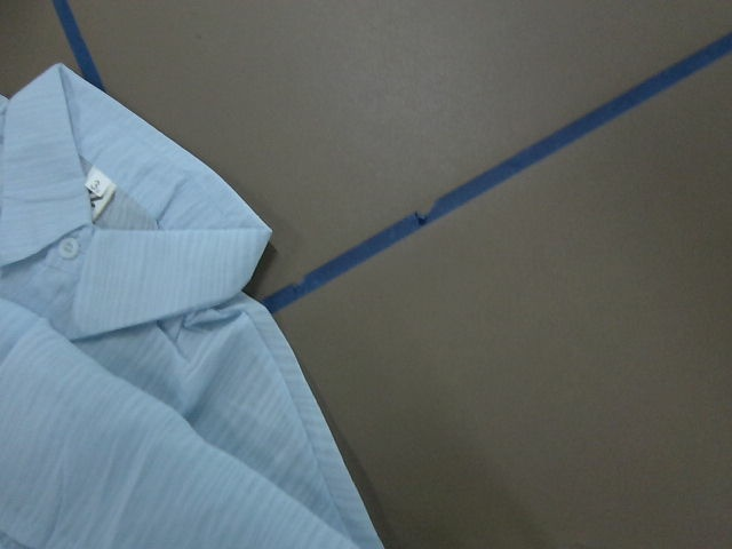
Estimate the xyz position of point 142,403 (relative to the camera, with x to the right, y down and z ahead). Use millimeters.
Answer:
(-111, 64, 261)

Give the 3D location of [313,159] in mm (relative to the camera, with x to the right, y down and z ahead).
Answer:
(-30, -63, 296)

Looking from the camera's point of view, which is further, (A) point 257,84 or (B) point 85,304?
(A) point 257,84

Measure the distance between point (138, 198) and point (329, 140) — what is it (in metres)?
0.116

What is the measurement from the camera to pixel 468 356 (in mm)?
249

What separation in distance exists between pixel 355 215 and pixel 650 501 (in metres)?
0.187

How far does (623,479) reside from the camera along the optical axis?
0.223 meters

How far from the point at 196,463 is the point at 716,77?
0.325 m

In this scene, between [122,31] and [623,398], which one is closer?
[623,398]

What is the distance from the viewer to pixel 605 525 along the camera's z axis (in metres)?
0.219

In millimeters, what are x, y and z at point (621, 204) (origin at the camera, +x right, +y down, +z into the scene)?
(125, -34, 260)

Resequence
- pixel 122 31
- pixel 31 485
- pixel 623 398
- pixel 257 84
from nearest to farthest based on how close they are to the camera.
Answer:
pixel 623 398
pixel 31 485
pixel 257 84
pixel 122 31

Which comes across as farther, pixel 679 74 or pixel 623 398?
pixel 679 74

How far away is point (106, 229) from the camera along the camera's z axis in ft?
0.999

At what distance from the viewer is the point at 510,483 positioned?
22.9cm

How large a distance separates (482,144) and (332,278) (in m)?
0.107

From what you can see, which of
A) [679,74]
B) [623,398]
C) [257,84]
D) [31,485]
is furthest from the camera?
[257,84]

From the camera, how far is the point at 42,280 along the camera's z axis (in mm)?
301

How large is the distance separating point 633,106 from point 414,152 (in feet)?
0.378

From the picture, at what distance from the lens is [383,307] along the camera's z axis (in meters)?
0.262

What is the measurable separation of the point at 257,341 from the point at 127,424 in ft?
0.244

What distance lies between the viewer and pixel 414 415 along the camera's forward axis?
0.244 metres

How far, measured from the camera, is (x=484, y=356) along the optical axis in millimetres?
248
